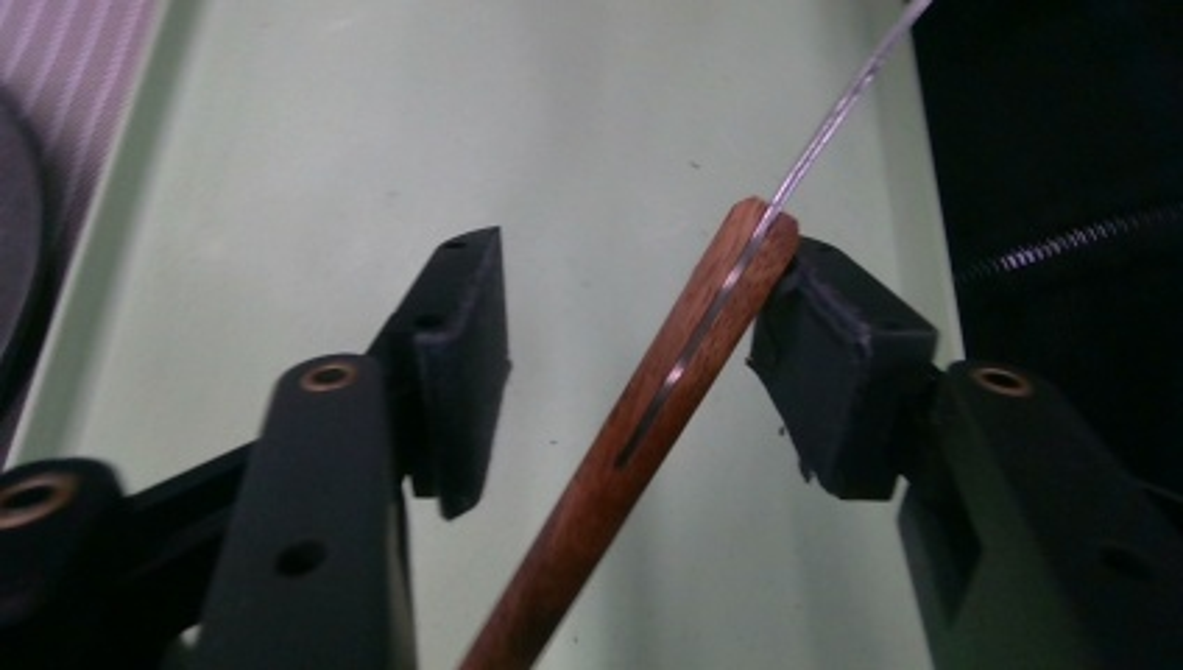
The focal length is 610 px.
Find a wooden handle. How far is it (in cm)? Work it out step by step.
Pixel: (609, 481)
Opposite edges: (604, 428), (659, 461)
Span in pixels = √((659 - 604)² + (461 - 428)²) = 64 px
True span ≈ 1.0 cm
Depth = focal length · true span / span in pixels = 610 · 1.0 / 64 = 9.5 cm
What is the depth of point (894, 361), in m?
0.08
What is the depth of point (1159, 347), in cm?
16.5
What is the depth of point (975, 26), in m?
0.21
